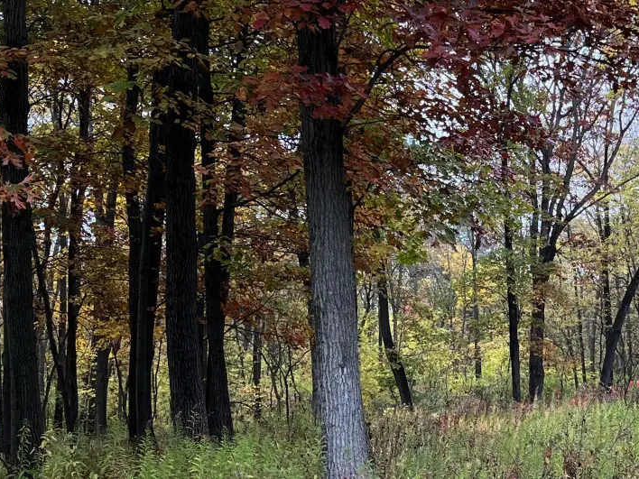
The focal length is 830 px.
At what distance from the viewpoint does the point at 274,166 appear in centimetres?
931

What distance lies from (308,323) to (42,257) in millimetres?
6132

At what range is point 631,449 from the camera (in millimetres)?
6357

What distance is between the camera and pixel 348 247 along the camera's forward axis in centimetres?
580

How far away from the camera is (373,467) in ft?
18.6

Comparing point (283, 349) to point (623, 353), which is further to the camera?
point (623, 353)

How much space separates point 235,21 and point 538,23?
2.15 m

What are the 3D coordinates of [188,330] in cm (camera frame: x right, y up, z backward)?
(-128, -94, -902)

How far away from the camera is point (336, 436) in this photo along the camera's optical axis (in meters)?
5.58

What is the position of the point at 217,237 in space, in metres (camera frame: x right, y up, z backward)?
(-1.06, 0.02, -9.59)

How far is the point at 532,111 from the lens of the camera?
15.7 metres

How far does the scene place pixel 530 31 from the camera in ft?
14.7

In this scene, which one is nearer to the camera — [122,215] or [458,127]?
[458,127]

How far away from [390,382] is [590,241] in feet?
22.4

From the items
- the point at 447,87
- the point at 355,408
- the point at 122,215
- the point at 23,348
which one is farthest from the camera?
the point at 122,215

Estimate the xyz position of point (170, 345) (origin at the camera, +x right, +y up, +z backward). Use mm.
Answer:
(-1456, -1090, -8992)

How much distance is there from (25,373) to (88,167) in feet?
12.5

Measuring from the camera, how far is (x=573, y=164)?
17490 millimetres

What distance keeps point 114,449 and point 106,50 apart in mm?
3288

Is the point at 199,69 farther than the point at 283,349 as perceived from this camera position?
No

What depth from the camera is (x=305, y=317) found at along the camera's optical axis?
13837 millimetres

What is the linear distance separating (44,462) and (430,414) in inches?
246

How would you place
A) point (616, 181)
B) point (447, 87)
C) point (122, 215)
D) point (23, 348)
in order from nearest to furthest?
point (447, 87)
point (23, 348)
point (122, 215)
point (616, 181)
